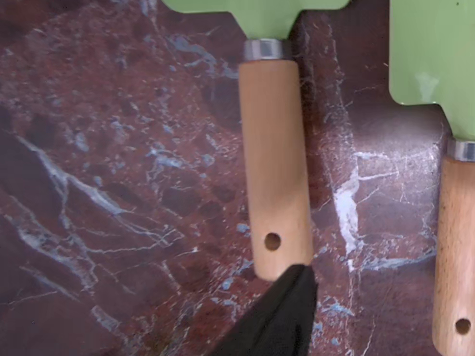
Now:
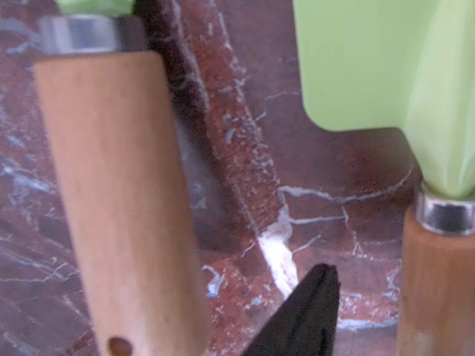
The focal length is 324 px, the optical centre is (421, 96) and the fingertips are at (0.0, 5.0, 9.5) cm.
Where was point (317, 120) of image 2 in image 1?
[396, 98]
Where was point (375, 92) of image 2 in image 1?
[429, 81]
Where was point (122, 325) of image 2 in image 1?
[276, 226]
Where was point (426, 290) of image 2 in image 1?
[460, 195]
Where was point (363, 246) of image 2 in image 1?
[407, 194]
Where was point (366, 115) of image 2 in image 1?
[423, 95]
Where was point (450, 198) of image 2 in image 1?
[471, 140]
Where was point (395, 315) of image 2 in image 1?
[426, 250]
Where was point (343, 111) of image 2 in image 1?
[411, 93]
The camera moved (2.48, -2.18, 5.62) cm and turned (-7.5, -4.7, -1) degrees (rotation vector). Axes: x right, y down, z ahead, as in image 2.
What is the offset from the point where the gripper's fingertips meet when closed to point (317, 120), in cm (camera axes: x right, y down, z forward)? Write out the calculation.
Same point in image 1: (396, 98)
Lens distortion: small
Corrected for the turn = (396, 98) rotated by (7.5, 4.7, 1) degrees = (423, 55)
Shift in x = 423 - 317 = 106 px
Pixels from centre = 423 - 421 = 2 px
Depth = (focal length × move right - pixels from centre × move ahead) / shift = (324 × 2.48 - 2 × 5.62) / 106 = (803.52 - 11.24) / 106 = 792.28 / 106 = 7.5 cm
Right of the camera = (x - centre x) × depth / focal length = (317 - 421) × 7.5 / 324 = -2.4 cm
Down from the camera = (y - centre y) × depth / focal length = (120 - 96) × 7.5 / 324 = 0.6 cm
From the fingertips = (right, down, depth) - fingertips = (-2.4, 0.6, 7.5) - (0.0, 5.0, 9.5) = (-2.4, -4.4, -2.0) cm
Between the fingers? no
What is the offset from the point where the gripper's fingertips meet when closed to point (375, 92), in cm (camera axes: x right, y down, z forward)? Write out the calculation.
Same point in image 1: (429, 81)
Lens distortion: small
Corrected for the turn = (429, 81) rotated by (7.5, 4.7, 1) degrees = (457, 38)
Shift in x = 457 - 375 = 82 px
Pixels from centre = 457 - 421 = 36 px
Depth = (focal length × move right - pixels from centre × move ahead) / shift = (324 × 2.48 - 36 × 5.62) / 82 = (803.52 - 202.32) / 82 = 601.2 / 82 = 7.3 cm
Right of the camera = (x - centre x) × depth / focal length = (375 - 421) × 7.3 / 324 = -1.0 cm
Down from the camera = (y - centre y) × depth / focal length = (92 - 96) × 7.3 / 324 = -0.1 cm
From the fingertips = (right, down, depth) - fingertips = (-1.0, -0.1, 7.3) - (0.0, 5.0, 9.5) = (-1.0, -5.1, -2.2) cm
Between the fingers? no
